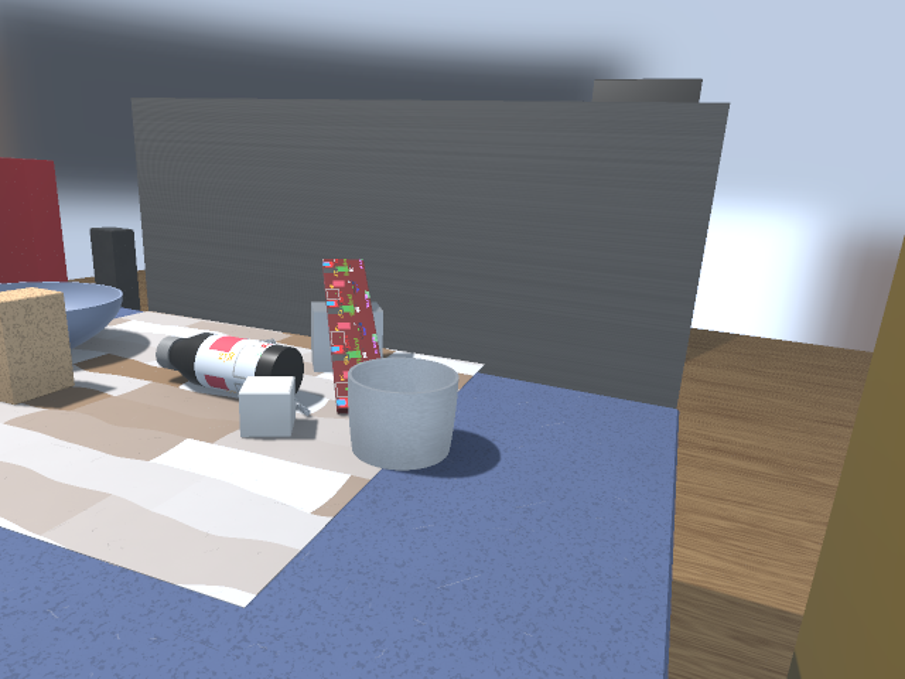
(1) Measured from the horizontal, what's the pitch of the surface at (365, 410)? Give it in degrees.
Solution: 88
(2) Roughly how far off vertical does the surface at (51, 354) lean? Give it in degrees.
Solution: 0
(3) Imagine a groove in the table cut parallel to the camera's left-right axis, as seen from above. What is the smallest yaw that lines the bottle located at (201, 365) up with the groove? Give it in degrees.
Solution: 20
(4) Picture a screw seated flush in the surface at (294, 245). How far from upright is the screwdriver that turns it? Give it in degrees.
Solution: 90
